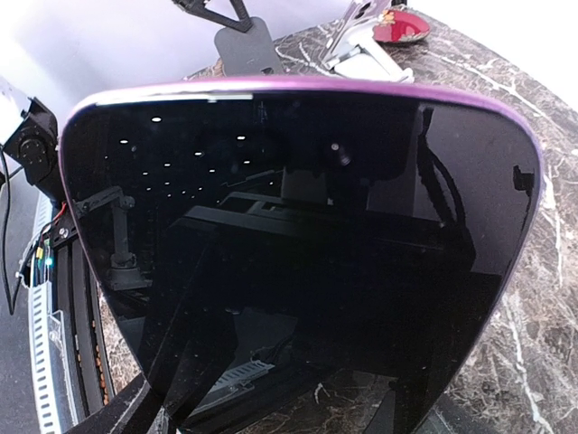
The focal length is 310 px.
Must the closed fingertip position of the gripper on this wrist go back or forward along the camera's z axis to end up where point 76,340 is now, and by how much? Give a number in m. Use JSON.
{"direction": "forward", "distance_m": 0.181}

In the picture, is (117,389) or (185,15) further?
(185,15)

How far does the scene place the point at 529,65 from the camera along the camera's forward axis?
1.219ft

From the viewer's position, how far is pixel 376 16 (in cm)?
34.3

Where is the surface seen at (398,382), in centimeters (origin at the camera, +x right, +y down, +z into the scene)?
(2.6, 3.7, 5.9)

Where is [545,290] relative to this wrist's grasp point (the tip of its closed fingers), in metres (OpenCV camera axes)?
(0.244, 0.015, 0.113)

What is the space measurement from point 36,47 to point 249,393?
63.3 centimetres

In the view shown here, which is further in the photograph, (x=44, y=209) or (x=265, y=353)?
(x=44, y=209)

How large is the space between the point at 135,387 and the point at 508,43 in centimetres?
65.7

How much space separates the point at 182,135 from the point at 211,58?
23.77 inches

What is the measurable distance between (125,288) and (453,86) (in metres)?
0.465

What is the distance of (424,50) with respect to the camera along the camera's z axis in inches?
16.87

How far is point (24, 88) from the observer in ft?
1.366

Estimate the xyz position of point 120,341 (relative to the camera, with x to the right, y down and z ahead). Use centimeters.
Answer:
(-16.0, 12.3, 26.5)

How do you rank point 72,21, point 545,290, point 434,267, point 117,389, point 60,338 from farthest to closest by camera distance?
point 72,21 > point 60,338 > point 117,389 > point 545,290 > point 434,267

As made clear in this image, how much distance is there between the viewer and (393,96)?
0.035 metres

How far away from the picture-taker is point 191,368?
0.213 ft

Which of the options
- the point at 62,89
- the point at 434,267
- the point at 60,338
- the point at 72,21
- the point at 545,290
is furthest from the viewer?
the point at 62,89

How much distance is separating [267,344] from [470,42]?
24.20 inches

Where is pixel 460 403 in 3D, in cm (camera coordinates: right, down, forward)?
(13.9, 14.4, 18.2)

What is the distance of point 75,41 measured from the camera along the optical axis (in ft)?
1.333

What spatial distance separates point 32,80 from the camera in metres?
0.414

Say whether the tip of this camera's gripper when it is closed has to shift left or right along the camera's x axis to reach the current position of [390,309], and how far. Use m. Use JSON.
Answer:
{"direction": "right", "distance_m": 0.019}

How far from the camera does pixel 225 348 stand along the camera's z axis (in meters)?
0.061

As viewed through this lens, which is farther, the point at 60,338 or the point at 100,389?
the point at 60,338

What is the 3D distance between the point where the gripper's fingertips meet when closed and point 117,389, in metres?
0.240

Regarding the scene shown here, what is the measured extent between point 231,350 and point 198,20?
0.591 meters
